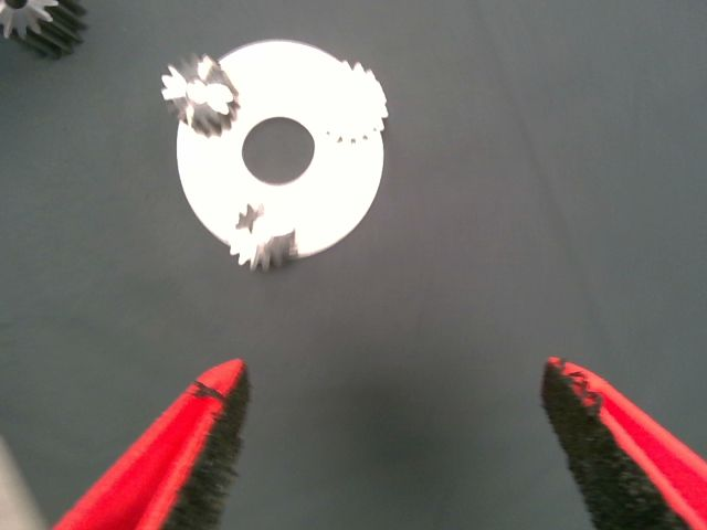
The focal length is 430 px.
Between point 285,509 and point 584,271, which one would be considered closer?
point 584,271

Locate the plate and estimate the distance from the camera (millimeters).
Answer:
(333,188), 279 millimeters

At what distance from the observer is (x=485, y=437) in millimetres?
292

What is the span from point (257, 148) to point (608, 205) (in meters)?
0.233

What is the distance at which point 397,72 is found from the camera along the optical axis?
27.8 centimetres

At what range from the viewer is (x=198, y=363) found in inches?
11.75

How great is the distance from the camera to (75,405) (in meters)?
0.301

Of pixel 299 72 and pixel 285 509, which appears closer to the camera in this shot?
pixel 299 72

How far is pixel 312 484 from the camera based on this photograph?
0.980ft

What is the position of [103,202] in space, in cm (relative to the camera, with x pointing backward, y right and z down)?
(-29.3, -17.9, -3.9)

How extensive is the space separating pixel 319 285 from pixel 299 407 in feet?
0.290

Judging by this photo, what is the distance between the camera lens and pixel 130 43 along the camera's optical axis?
0.929 feet

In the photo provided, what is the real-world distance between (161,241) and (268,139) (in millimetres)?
102

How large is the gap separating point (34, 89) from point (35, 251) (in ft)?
0.364

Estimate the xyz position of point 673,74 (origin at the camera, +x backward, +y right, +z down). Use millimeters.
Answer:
(-269, 200, -118)

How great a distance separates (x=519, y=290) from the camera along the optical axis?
28.0 centimetres

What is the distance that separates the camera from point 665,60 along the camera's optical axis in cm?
26.8
